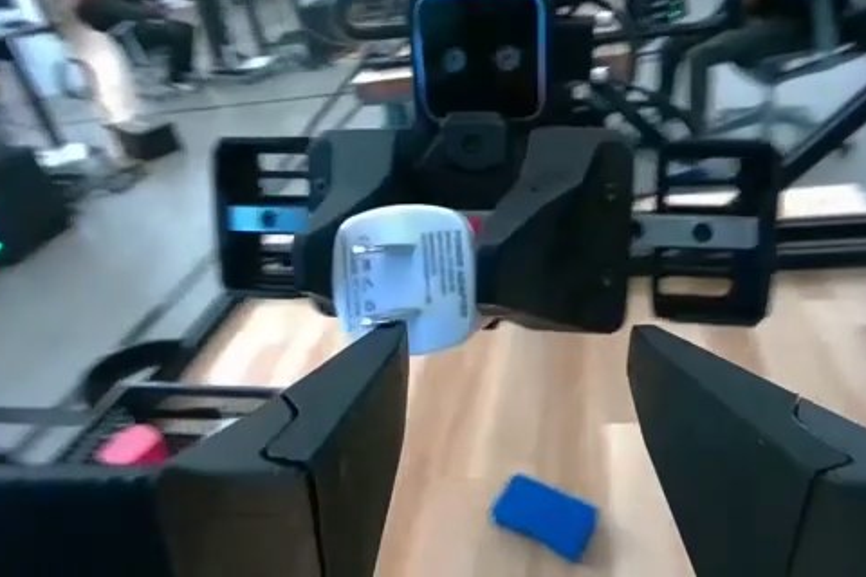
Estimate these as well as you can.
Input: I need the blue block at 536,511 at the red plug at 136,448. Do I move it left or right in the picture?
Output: left
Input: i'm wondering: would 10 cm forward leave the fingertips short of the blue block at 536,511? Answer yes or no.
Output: yes
